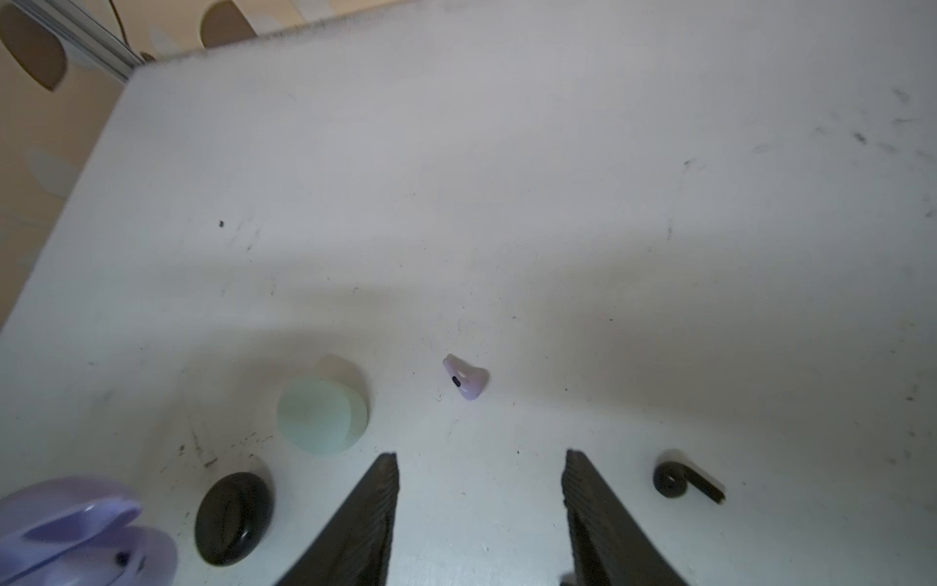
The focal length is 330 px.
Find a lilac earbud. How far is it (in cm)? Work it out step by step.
Location: (470, 377)
Opposite edges: (446, 371), (483, 388)
Span in pixels = sqrt((483 - 446)^2 + (388 - 371)^2) = 41 px
Real span ≈ 2.6 cm
Depth = focal length * real span / span in pixels = 330 * 2.6 / 41 = 20.9 cm
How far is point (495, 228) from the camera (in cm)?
24.9
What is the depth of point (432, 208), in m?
0.270
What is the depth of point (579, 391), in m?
0.200
